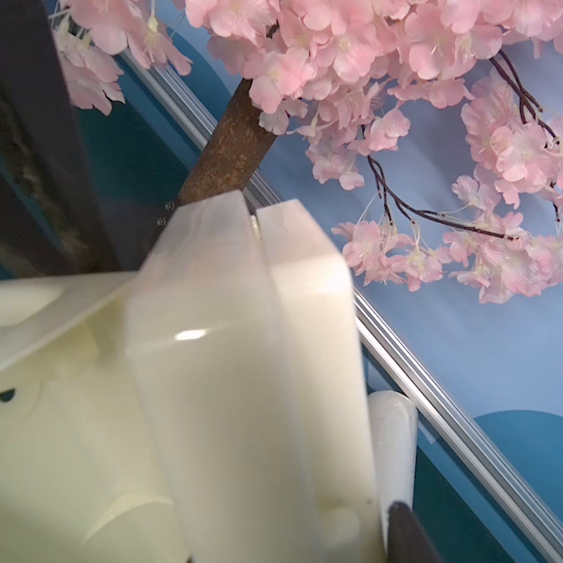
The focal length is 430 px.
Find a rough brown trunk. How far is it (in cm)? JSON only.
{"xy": [239, 145], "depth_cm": 36.1}
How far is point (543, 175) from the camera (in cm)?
35.1
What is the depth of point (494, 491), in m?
0.513
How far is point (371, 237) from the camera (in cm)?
37.0
